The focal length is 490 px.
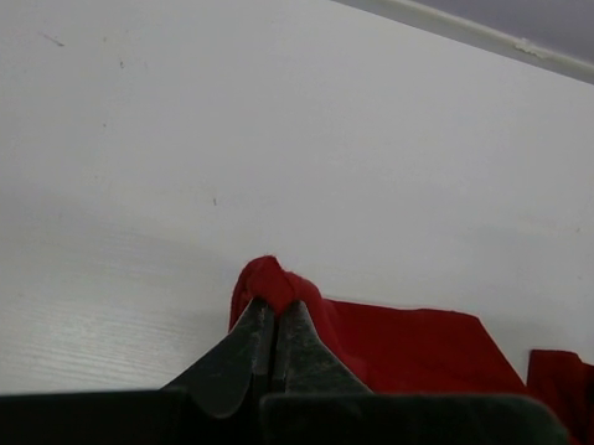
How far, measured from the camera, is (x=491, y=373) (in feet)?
1.266

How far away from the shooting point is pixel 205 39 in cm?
44.8

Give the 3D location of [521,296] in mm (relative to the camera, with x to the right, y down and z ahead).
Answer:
(209, 69, 444)

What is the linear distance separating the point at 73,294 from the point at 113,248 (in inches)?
1.70

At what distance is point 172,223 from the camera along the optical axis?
15.04 inches

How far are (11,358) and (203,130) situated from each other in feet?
0.738

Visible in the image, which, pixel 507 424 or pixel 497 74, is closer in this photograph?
pixel 507 424

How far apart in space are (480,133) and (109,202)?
1.182 feet

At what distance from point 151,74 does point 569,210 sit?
42.6 centimetres

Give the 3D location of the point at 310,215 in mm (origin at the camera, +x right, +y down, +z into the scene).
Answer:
(12, -6, 415)

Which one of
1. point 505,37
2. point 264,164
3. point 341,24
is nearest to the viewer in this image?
point 264,164

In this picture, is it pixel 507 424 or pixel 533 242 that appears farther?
pixel 533 242

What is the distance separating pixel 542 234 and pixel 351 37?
27.3 centimetres

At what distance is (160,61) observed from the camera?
16.88 inches

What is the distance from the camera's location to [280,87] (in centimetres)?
45.2

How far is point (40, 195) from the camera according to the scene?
363 millimetres

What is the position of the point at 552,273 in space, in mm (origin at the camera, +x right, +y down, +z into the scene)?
(247, 49, 462)

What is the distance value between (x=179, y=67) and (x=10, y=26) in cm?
13.6

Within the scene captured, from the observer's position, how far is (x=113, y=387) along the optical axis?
1.087 feet

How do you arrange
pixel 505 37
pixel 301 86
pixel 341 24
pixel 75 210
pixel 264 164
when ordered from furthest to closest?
pixel 505 37 > pixel 341 24 > pixel 301 86 > pixel 264 164 > pixel 75 210

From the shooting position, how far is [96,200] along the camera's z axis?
37.3cm

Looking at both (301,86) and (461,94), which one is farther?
(461,94)

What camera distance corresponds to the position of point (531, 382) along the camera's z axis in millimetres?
410
